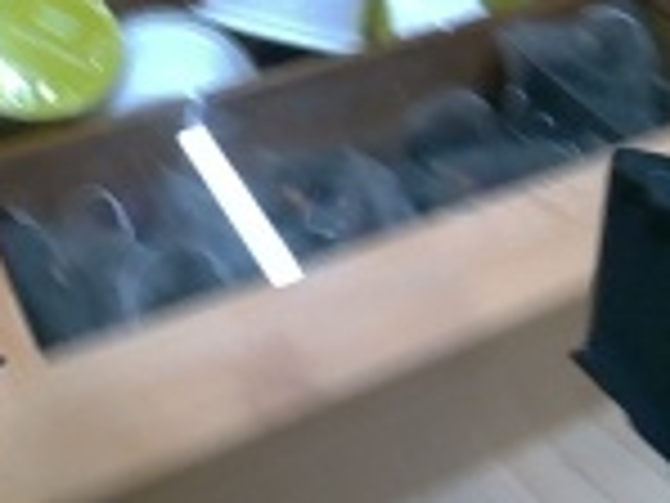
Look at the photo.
- Depth order question: does point column 105, row 316 come after point column 191, row 47 going away from the camera?
- no
- Depth ordering question: point column 24, row 172 in front of point column 406, row 159 relative to the camera?
- yes
- How far apart, point to point, are point column 105, row 316 and point column 667, row 6?
- about 17.6 cm
- Which sits further from the lens, point column 645, row 190 or point column 667, row 6?
- point column 667, row 6
- depth from camera for point column 469, row 20
- about 24.7 cm
- If you stretched a string from point column 645, row 190 straight to point column 191, row 47, how long would it be?
- about 17.2 cm
- what's the real distance point column 406, row 159 to point column 469, row 20
- about 3.9 cm
